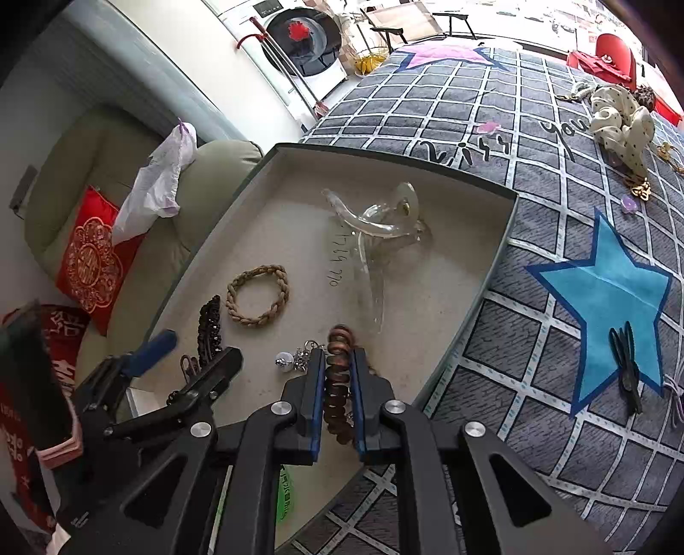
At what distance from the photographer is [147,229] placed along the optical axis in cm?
56.0

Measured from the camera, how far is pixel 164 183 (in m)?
0.396

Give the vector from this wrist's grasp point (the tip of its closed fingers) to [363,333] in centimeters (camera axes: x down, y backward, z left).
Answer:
(-1.3, -1.9, -1.5)

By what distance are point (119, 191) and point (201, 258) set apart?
0.835m

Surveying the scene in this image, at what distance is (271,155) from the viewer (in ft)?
0.713

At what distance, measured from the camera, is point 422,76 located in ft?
0.780

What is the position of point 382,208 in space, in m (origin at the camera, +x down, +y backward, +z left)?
(-0.048, -0.144, -0.027)

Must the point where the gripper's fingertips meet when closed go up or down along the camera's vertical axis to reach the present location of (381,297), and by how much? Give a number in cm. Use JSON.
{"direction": "up", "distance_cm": 3.3}

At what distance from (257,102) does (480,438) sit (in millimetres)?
1150

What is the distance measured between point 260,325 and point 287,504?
4.90 inches

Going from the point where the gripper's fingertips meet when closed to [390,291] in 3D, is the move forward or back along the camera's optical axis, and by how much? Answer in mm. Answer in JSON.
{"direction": "forward", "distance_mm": 21}

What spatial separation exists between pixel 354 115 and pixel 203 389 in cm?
29.4

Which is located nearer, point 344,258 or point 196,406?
point 196,406

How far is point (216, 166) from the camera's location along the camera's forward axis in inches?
17.20

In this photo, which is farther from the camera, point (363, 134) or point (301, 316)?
point (363, 134)

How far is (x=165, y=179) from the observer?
399 mm

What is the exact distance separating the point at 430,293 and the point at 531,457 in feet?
0.362

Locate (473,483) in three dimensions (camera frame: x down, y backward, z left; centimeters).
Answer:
(4.9, -4.7, -3.6)

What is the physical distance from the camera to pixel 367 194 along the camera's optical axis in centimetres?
18.2

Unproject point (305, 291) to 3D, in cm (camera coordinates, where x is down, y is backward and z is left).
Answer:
(0.0, -17.6, 1.9)

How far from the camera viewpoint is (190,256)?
8.42 inches

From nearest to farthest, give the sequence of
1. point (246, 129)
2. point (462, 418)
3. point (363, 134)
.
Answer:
point (462, 418) → point (363, 134) → point (246, 129)

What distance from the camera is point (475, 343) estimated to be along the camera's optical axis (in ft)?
0.401

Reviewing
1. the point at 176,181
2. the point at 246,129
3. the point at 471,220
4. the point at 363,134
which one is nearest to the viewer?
the point at 471,220

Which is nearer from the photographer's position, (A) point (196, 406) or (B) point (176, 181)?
(A) point (196, 406)

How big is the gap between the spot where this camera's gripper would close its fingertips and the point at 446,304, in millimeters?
67

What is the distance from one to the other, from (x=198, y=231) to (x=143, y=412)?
0.349 m
